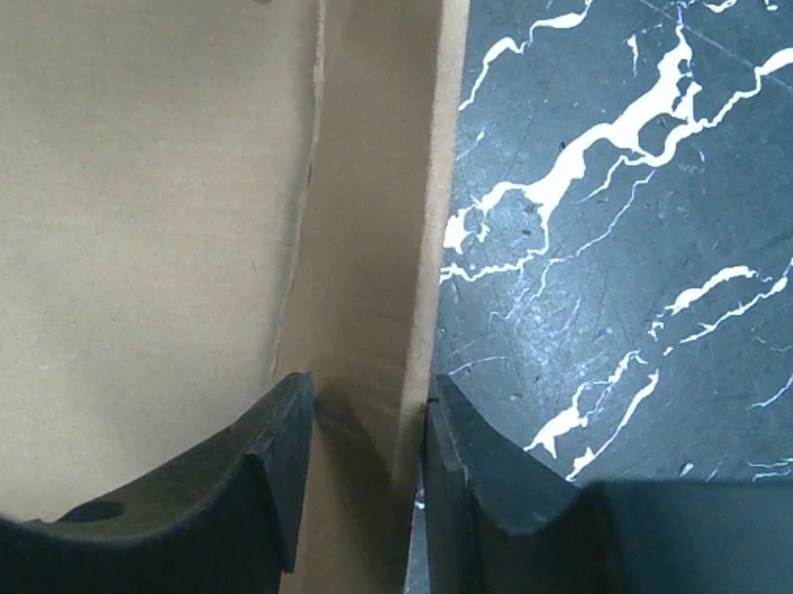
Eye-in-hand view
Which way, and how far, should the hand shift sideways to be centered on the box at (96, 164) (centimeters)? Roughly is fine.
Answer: 7 left
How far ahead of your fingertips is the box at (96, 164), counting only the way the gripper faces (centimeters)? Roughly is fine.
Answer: 7
